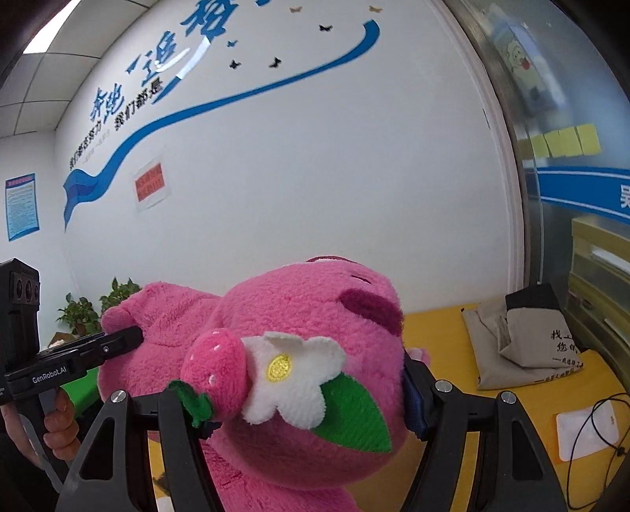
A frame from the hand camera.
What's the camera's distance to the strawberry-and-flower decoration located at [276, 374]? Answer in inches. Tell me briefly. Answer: Approximately 2.8 inches.
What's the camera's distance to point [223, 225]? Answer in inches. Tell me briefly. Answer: Approximately 33.8 inches.
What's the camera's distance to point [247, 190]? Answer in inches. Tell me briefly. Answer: Approximately 31.3 inches.
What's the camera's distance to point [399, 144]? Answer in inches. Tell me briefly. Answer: Approximately 25.1 inches.
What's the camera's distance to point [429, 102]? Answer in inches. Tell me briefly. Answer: Approximately 22.2 inches.
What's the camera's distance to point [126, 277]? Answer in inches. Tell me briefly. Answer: Approximately 43.9 inches.
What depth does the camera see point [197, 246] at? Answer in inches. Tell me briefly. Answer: Around 36.1 inches.
